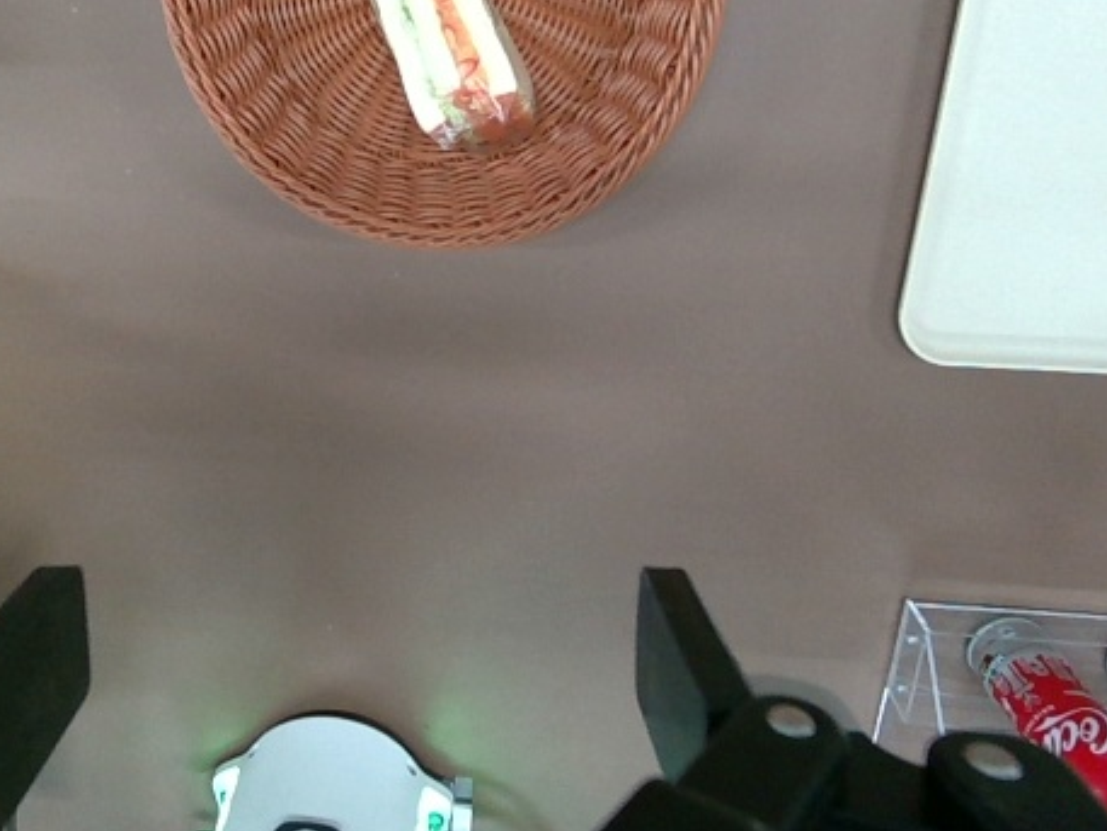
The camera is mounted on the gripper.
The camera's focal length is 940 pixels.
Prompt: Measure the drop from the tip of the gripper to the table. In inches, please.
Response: about 17 inches

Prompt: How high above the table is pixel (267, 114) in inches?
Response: about 1 inch

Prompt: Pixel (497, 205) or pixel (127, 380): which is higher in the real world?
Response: pixel (497, 205)

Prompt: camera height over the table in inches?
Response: about 22 inches

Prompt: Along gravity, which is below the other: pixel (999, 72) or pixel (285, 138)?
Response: pixel (999, 72)

